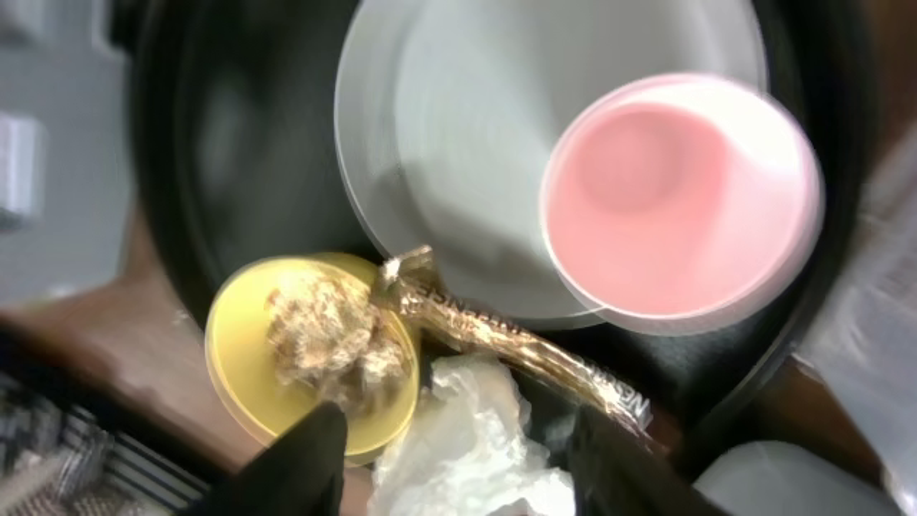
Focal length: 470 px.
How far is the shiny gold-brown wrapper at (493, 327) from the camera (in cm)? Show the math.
Real size: about 15.0 cm
Edges: (384, 264), (649, 418)
Size in pixels = sqrt((649 - 384)^2 + (418 - 264)^2) = 306 px
Depth = focal length * real size / size in pixels = 470 * 15.0 / 306 = 23.0 cm
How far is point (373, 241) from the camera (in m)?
0.245
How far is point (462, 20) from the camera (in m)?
0.218
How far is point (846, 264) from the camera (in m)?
0.202
